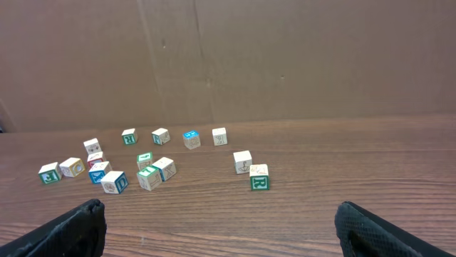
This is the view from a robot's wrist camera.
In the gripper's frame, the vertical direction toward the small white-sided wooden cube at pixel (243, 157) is down.
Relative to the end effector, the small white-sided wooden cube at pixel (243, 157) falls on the right.
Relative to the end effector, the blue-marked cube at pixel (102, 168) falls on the left.
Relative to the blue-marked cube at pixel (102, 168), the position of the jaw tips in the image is lower.
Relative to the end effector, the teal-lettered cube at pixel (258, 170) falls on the right.
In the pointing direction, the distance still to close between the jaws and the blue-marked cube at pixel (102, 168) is 30.6cm.
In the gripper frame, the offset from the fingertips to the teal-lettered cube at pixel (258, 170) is 5.2cm to the right, 14.9cm down and 24.3cm forward.
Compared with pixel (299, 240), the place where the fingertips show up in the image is higher.
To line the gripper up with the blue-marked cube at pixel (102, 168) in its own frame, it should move 24.6cm to the left and 19.0cm down.
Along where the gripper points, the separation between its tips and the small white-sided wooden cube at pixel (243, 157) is 28.8cm.
